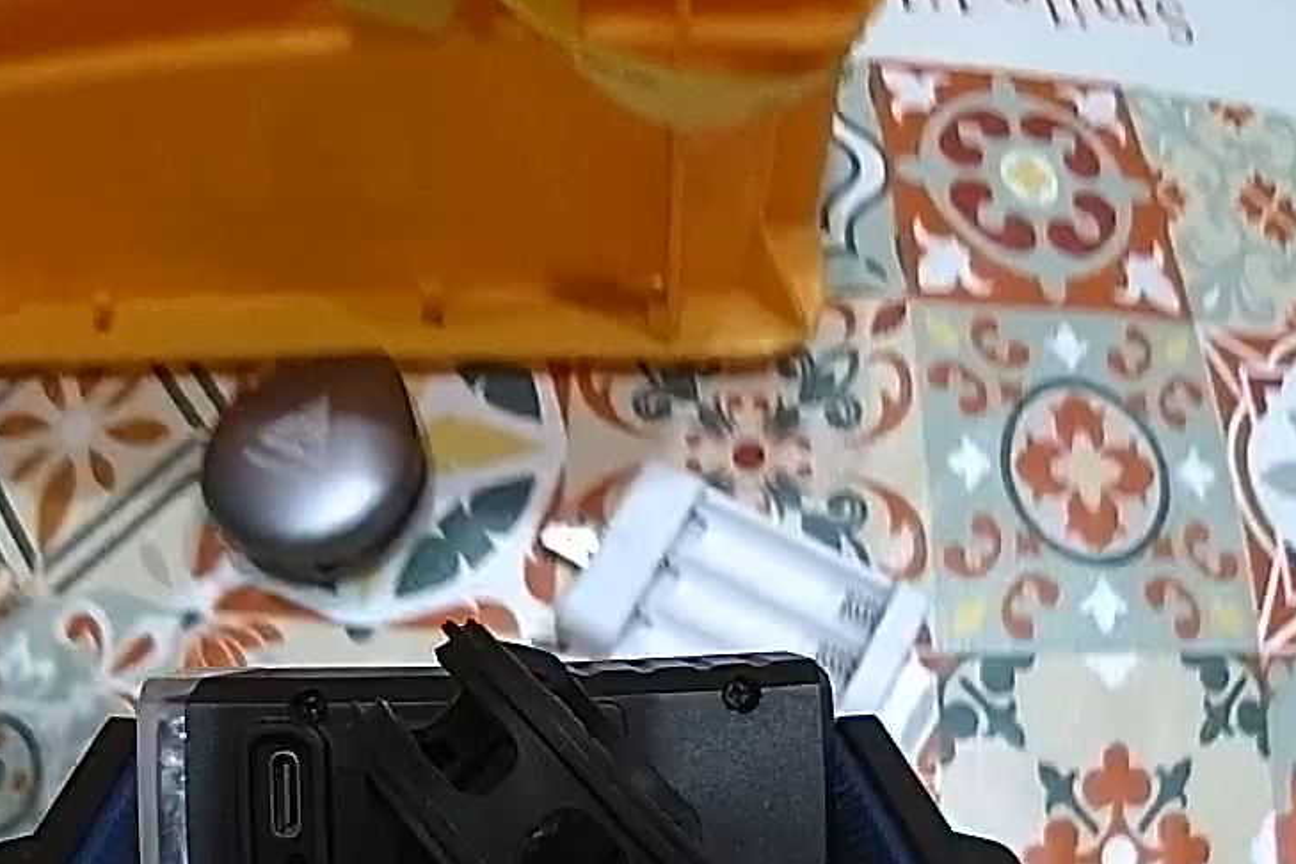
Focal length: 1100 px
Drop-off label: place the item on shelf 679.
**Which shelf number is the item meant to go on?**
Shelf 679

**Using depth, how far is the charger near x=724, y=591 from the crate near x=296, y=118? Tell me briefly.**
Straight line: 5.6 in.

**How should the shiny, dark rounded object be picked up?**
Gently, gripping it by its sides

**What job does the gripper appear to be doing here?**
Possibly sorting small items into a bin

**narrower than 4 in, the round case near x=320, y=470? (Y/N)**
Y

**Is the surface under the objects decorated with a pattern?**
Yes, it is

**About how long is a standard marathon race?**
A marathon is about 42.2 kilometres long.

